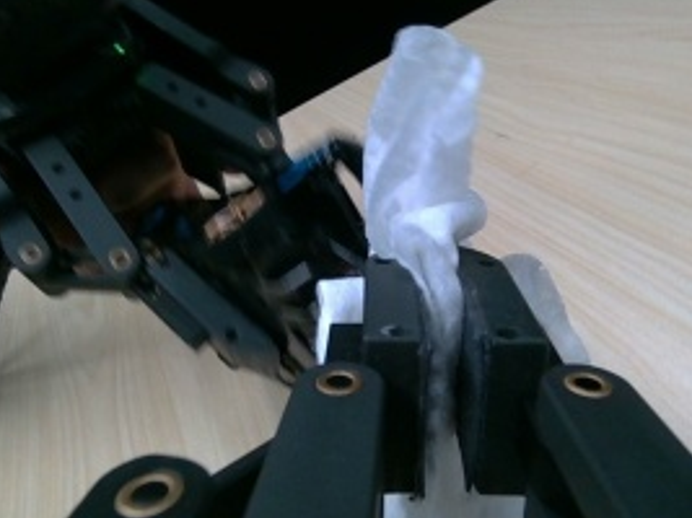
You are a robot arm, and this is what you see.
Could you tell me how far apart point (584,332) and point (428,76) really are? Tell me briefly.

0.145 meters or so.

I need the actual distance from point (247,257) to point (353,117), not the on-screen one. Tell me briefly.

0.325 meters or so.

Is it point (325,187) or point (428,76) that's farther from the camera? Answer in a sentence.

Point (325,187) is deeper.

